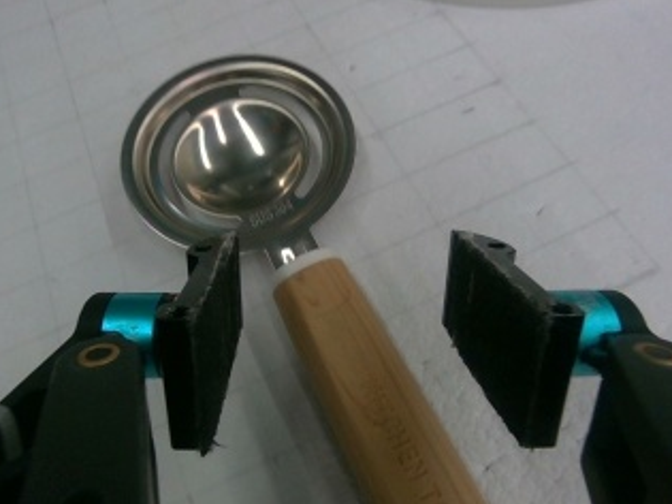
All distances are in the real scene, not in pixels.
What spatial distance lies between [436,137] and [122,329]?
12.1 centimetres

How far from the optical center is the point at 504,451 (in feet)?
0.394

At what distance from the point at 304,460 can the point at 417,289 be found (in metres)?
0.056

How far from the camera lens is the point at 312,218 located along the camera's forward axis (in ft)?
0.433

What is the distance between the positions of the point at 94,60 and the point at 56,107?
0.025 meters

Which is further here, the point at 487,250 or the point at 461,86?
the point at 461,86

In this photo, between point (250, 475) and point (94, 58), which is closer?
point (250, 475)

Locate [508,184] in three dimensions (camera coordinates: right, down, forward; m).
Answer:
(0.054, -0.021, 0.150)

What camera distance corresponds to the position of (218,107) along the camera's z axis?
0.487ft

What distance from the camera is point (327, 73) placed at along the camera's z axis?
0.170 metres

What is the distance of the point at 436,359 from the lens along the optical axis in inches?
5.08

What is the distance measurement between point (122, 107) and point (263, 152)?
0.067m

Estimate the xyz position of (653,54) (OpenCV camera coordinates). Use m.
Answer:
(0.110, -0.069, 0.170)

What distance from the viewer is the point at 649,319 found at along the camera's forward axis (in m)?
0.133

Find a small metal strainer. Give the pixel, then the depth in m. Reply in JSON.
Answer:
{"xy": [237, 156], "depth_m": 0.141}

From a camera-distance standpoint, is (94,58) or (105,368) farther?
(94,58)

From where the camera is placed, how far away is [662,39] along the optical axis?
173 millimetres

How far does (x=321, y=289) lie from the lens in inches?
4.58
